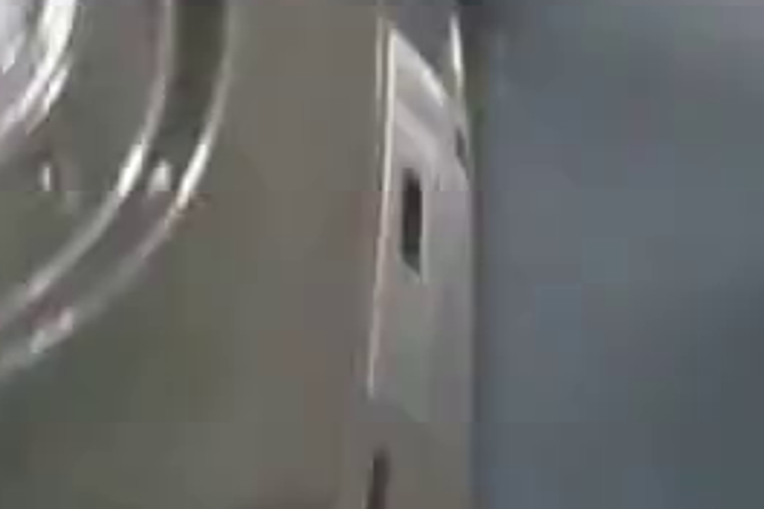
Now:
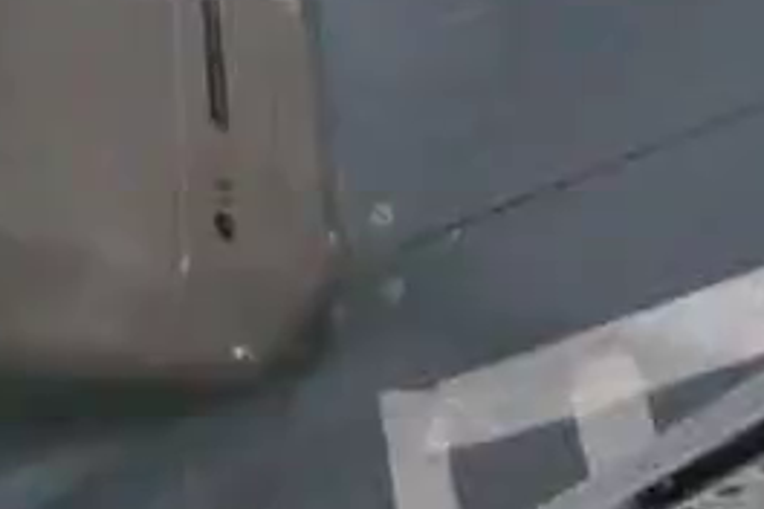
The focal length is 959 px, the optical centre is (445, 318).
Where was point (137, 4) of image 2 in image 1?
[311, 462]
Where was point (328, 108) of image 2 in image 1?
out of view
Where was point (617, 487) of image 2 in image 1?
out of view
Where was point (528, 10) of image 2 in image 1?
out of view
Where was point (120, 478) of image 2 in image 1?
out of view
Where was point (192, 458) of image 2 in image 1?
out of view
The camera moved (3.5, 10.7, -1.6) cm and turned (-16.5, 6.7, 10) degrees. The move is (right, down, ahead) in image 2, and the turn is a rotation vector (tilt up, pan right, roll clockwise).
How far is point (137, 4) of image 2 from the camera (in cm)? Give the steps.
Same point in image 1: (311, 462)
Lens distortion: small
With the camera's turn undone = (311, 462) rotated by (16.5, -6.7, -10) degrees = (198, 217)
Shift in y = 217 - 4 = 213 px
Pixels from centre = 217 - 318 = -101 px
Depth = (focal length * move down - pixels from centre * move ahead) / shift = (959 * 10.7 - (-101) * (-1.6)) / 213 = (10261.3 - 161.6) / 213 = 10099.7 / 213 = 47.4 cm
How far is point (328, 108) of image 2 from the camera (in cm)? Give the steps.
Same point in image 1: out of view, so can't triangulate
Depth: about 60.9 cm
